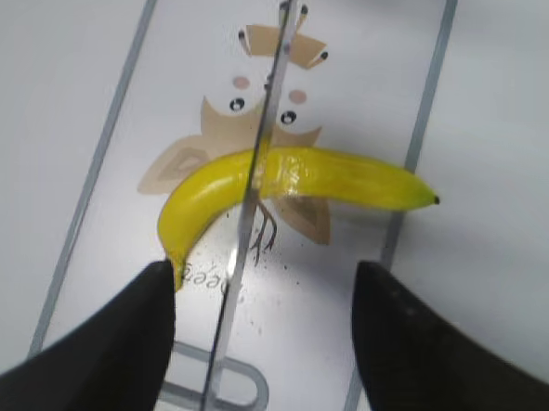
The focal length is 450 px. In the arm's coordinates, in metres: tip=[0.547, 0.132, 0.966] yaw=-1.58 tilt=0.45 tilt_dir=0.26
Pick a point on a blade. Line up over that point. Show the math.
Blade: pixel (236, 264)
Going straight down, the gripper lands at: (293, 244)
Offset right in the image ≈ -0.039 m
Offset up in the image ≈ -0.014 m
Image right, in the arm's axes = (cos(yaw), sin(yaw)) = (cos(-1.58), sin(-1.58)) = (-0.009, -1.000)
Image up, in the arm's axes = (-sin(yaw), cos(yaw)) = (1.000, -0.009)
Move = offset right × image right + offset up × image up = -0.039 × (-0.009, -1.000) + (-0.014) × (1.000, -0.009) = (-0.014, 0.039) m
Target = tip + move = (0.547, 0.132) + (-0.014, 0.039) = (0.533, 0.171) m
Length of the move = √((-0.014)² + 0.039²) = 0.041 m
Lined up before moving (within 0.02 m)? 0.041 ≥ 0.02, so no
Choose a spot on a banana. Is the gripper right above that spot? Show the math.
Banana: pixel (298, 170)
Going straight down, the gripper lands at: (293, 244)
Offset right in the image ≈ 0.004 m
Offset up in the image ≈ 0.048 m
Image right, in the arm's axes = (cos(yaw), sin(yaw)) = (cos(-1.58), sin(-1.58)) = (-0.009, -1.000)
Image up, in the arm's axes = (-sin(yaw), cos(yaw)) = (1.000, -0.009)
Move = offset right × image right + offset up × image up = 0.004 × (-0.009, -1.000) + 0.048 × (1.000, -0.009) = (0.048, -0.004) m
Target = tip + move = (0.547, 0.132) + (0.048, -0.004) = (0.595, 0.128) m
Length of the move = √(0.048² + (-0.004)²) = 0.048 m
Lined up (within 0.02 m)? 0.048 ≥ 0.02, so no
